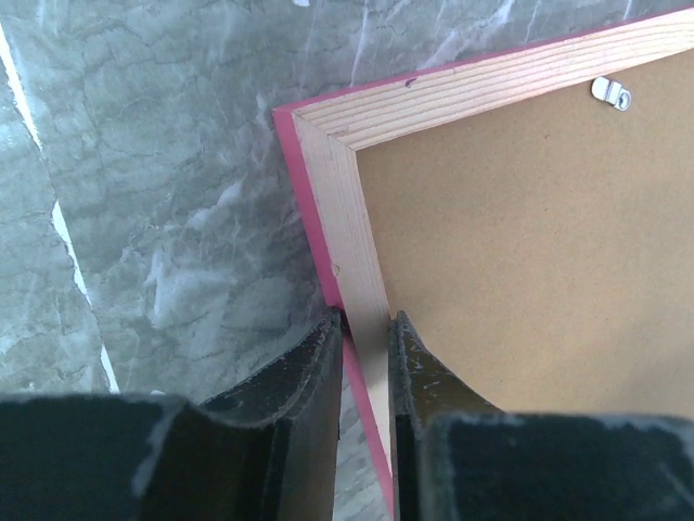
In this image, the brown backing board near <614, 244> sits on the gripper's right.
In this image, the depth of the brown backing board near <614, 244> is roughly 8 inches.
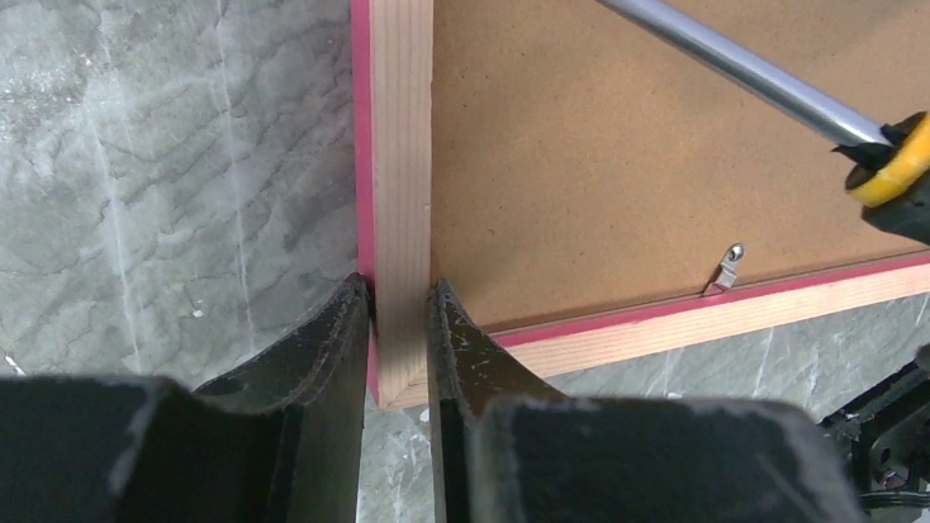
In this image, the small metal clip near <726, 276> sits on the gripper's right.
In this image, the depth of the brown board near <617, 165> is roughly 6 inches.
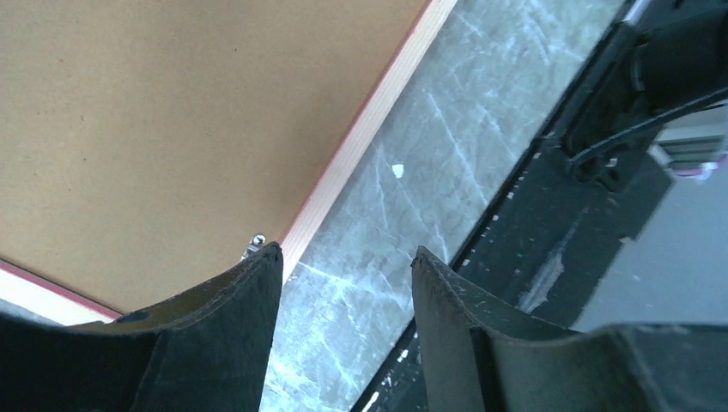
In this image, the brown backing board near <183, 102> sits on the gripper's left.
In this image, the depth of the brown backing board near <183, 102> is roughly 9 inches.
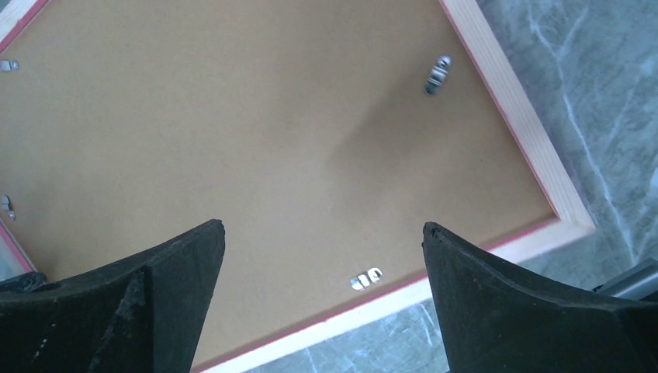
In this image, the brown backing board near <240, 112> sits on the gripper's left.
In this image, the depth of the brown backing board near <240, 112> is roughly 10 inches.
